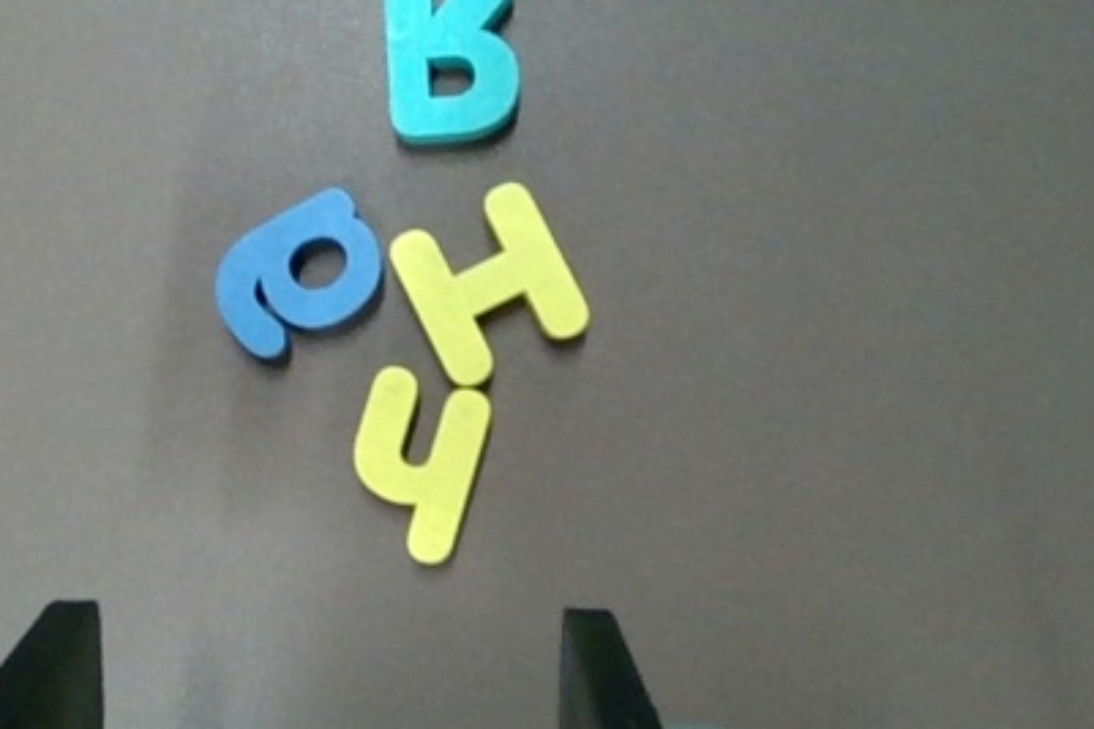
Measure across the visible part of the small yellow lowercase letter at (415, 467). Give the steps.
Real span ~ 2.3 cm
Endpoints: (354, 449), (472, 484)
Apparent span = sqrt((472 - 354)**2 + (484 - 449)**2) = 123 px
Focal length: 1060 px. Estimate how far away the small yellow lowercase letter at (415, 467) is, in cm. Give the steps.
Depth = focal length * real span / apparent span = 1060 * 2.3 / 123 = 19.8 cm
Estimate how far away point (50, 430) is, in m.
0.212
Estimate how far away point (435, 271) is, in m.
0.202
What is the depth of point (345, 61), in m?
0.214
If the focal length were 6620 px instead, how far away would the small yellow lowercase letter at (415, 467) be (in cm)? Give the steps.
Depth = focal length * real span / apparent span = 6620 * 2.3 / 123 = 123.8 cm
